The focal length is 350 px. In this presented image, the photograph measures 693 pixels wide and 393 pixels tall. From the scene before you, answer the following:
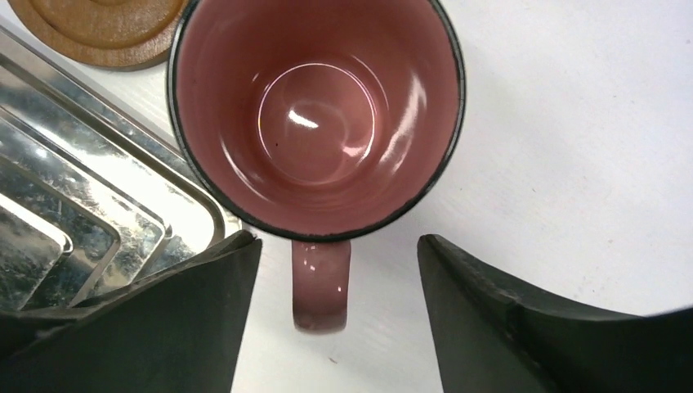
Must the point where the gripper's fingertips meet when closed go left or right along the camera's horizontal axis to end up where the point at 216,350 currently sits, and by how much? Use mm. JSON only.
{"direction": "left", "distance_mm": 35}

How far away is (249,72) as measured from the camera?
117 mm

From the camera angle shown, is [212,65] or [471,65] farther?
[471,65]

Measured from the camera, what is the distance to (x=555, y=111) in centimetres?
23.8

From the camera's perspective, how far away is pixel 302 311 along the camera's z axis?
0.382ft

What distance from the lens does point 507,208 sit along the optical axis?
0.796 feet

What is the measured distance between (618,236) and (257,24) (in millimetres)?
281

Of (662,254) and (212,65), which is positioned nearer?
(212,65)

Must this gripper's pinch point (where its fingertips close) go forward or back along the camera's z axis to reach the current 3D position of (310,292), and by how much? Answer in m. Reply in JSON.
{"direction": "back", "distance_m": 0.036}

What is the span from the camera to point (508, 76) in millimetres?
232

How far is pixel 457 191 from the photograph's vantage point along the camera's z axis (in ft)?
0.780

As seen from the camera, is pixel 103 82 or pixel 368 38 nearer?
pixel 368 38

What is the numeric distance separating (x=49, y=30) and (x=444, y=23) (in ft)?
0.715

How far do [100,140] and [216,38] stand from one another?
0.155m

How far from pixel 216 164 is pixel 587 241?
26.2 cm

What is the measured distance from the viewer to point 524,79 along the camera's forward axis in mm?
233

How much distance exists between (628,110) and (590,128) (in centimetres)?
3.0

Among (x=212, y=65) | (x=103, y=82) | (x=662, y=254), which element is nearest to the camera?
(x=212, y=65)

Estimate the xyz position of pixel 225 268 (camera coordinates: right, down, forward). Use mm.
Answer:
(-37, 23, 111)

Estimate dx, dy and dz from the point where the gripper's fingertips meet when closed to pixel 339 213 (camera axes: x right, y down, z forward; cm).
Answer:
(0.1, -1.3, -4.0)

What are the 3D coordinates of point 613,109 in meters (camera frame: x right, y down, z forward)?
(0.187, -0.059, 0.241)

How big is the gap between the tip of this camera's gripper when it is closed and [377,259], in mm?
95

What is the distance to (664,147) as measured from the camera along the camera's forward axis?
24.8cm

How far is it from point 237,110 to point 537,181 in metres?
0.212

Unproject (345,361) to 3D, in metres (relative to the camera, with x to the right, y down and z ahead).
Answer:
(0.001, 0.115, 0.244)

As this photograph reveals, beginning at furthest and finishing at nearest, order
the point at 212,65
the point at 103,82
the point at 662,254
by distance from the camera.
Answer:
the point at 662,254
the point at 103,82
the point at 212,65

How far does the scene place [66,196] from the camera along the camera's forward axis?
21.3cm
